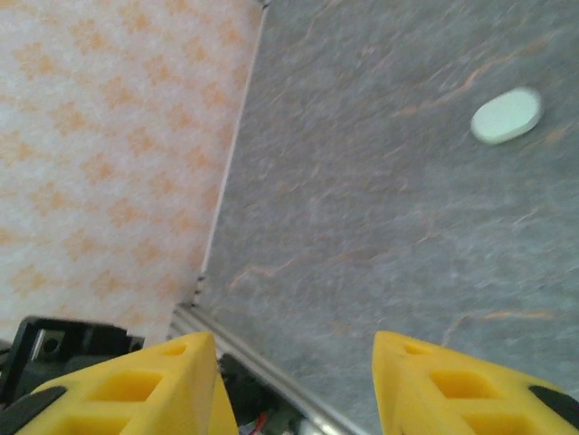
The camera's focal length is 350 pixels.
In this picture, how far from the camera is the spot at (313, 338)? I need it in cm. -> 49.8 cm
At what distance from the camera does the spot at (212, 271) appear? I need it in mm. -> 708 mm
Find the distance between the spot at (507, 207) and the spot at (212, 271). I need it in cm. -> 53.4 cm
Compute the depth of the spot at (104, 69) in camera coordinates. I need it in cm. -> 62.5 cm
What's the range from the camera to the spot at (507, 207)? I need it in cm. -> 35.1 cm
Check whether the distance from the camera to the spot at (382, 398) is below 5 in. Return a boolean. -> true
